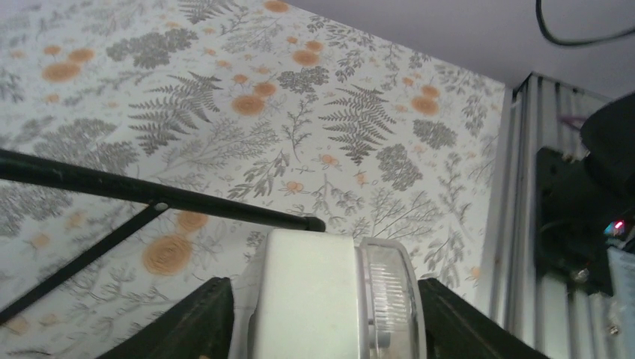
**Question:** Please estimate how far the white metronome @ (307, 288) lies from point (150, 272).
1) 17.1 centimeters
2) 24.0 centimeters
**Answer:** 2

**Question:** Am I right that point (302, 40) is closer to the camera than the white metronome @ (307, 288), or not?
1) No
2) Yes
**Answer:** 1

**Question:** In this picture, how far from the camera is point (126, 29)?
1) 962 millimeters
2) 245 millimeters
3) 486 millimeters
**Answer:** 3

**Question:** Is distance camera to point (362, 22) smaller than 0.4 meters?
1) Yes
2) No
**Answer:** 2

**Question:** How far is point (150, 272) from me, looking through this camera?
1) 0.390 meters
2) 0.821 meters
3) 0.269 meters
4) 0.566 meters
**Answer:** 3

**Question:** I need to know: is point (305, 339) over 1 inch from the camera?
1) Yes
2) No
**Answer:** 1

